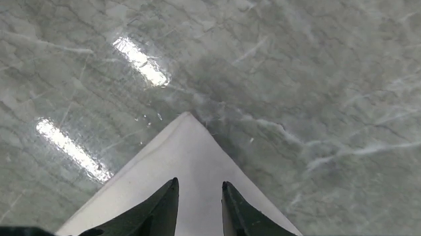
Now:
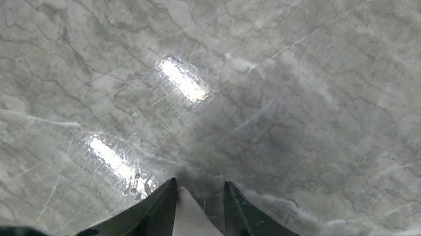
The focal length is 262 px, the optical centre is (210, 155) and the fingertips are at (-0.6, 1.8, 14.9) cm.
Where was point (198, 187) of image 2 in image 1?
[204, 112]
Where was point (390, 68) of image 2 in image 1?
[357, 15]
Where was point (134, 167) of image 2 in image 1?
[145, 94]
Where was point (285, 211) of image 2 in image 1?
[275, 134]
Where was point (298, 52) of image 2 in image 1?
out of view
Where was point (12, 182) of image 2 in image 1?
[20, 108]
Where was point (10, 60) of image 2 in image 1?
out of view
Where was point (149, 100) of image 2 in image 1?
[161, 31]
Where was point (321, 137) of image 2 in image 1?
[304, 70]
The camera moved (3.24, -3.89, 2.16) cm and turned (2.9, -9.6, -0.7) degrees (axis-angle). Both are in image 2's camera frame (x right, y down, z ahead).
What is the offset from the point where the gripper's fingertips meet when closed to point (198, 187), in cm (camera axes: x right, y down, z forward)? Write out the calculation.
Match in image 1: (204, 112)
Lens distortion: small
Corrected for the turn = (204, 112) rotated by (-2.9, 9.6, 0.7) degrees = (249, 125)
Disparity in y = 125 - 187 = -62 px
Pixels from centre = 125 - 155 = -30 px
Depth = (focal length * move down - pixels from centre * move ahead) / disparity = (262 * (-3.89) - (-30) * 2.16) / (-62) = (-1019.18 - (-64.8)) / (-62) = -954.38 / (-62) = 15.4 cm
Right of the camera = (x - centre x) * depth / focal length = (198 - 210) * 15.4 / 262 = -0.7 cm
Down from the camera = (y - centre y) * depth / focal length = (187 - 155) * 15.4 / 262 = 1.9 cm
Offset = (right, down, depth) - fingertips = (-0.7, 1.9, 15.4) - (-0.6, 1.8, 14.9) = (-0.1, 0.1, 0.5) cm
Between the fingers? yes
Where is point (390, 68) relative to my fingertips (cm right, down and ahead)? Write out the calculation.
Match in image 1: (357, 15)
Lens distortion: small
Corrected for the turn = (357, 15) rotated by (-2.9, 9.6, 0.7) degrees = (418, 19)
Disparity in y = 19 - 68 = -49 px
Pixels from centre = 19 - 155 = -136 px
Depth = (focal length * move down - pixels from centre * move ahead) / disparity = (262 * (-3.89) - (-136) * 2.16) / (-49) = (-1019.18 - (-293.76)) / (-49) = -725.42 / (-49) = 14.8 cm
Right of the camera: about 10.4 cm
Down from the camera: about -5.0 cm
Offset = (right, down, depth) - fingertips = (10.4, -5.0, 14.8) - (-0.6, 1.8, 14.9) = (11.0, -6.8, -0.1) cm
Between the fingers? no
